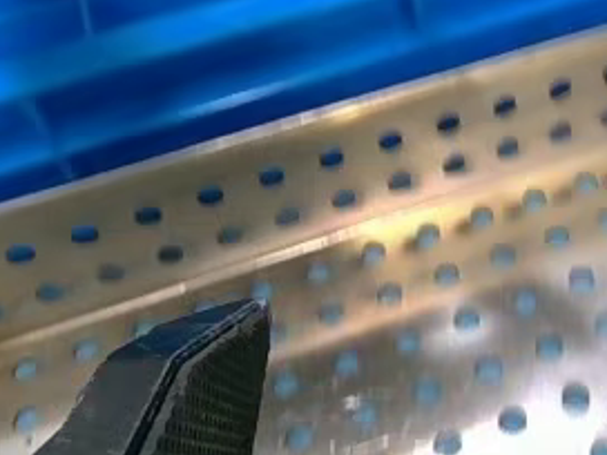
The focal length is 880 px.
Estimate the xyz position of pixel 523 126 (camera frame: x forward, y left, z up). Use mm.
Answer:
(217, -55, 26)

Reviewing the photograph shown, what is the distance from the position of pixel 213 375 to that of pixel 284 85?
134 mm

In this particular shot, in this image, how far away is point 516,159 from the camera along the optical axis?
0.223 meters

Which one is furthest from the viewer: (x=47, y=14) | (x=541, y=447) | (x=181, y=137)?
(x=47, y=14)

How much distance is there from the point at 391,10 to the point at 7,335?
0.393 ft

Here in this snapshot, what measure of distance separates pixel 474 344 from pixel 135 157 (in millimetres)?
90

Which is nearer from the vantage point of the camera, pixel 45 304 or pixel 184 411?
pixel 184 411

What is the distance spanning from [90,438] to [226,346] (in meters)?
0.019

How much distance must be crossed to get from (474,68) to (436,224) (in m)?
0.042

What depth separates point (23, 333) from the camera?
0.223 meters

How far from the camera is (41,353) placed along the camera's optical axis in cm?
21.9

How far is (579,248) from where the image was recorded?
20.9 centimetres

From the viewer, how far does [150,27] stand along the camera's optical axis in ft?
0.674

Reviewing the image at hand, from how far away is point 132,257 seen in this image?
0.218 metres

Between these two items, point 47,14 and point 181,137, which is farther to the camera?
point 47,14

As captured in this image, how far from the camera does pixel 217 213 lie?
21.4cm

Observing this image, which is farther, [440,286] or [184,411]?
[440,286]

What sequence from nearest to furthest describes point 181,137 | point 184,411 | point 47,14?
1. point 184,411
2. point 181,137
3. point 47,14

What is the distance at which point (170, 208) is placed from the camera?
211 millimetres

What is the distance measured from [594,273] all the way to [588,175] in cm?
3.3

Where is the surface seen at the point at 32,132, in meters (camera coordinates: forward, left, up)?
(0.206, 0.059, 0.021)

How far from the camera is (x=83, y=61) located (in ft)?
0.665

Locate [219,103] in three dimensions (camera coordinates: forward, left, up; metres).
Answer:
(0.208, 0.019, 0.028)
